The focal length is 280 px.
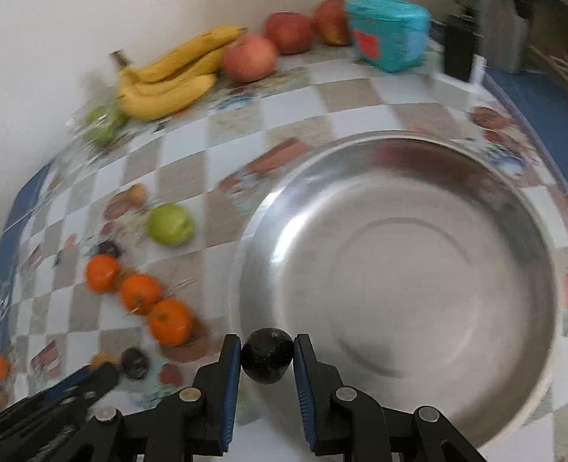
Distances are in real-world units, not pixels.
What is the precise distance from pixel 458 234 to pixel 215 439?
0.203m

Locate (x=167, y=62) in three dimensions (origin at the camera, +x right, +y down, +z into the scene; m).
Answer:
(-0.169, -0.267, 0.340)

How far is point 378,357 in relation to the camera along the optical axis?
0.158 m

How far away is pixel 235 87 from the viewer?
34.3 centimetres

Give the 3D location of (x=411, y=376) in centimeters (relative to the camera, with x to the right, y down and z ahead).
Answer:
(8.5, 9.0, 14.6)

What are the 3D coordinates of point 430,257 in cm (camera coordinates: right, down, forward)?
(10.6, 1.6, 17.9)

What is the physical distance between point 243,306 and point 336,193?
112mm

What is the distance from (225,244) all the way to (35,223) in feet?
1.451

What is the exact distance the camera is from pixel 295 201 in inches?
8.14

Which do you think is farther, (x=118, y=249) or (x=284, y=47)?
(x=284, y=47)

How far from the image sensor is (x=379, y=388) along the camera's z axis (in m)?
0.148

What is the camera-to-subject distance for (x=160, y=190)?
284 mm

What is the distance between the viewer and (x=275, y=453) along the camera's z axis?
0.141 metres

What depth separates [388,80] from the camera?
0.910 feet

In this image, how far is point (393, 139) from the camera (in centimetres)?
19.6

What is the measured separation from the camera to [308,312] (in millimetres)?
184

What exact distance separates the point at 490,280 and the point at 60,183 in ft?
2.123

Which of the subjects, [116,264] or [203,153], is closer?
[116,264]

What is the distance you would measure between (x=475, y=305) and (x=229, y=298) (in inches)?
6.73

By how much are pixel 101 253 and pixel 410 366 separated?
0.298 m

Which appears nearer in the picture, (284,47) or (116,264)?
(116,264)

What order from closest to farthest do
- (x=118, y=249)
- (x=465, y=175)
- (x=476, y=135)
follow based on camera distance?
(x=465, y=175) → (x=476, y=135) → (x=118, y=249)

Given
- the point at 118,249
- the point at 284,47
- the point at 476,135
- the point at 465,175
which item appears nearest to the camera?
the point at 465,175
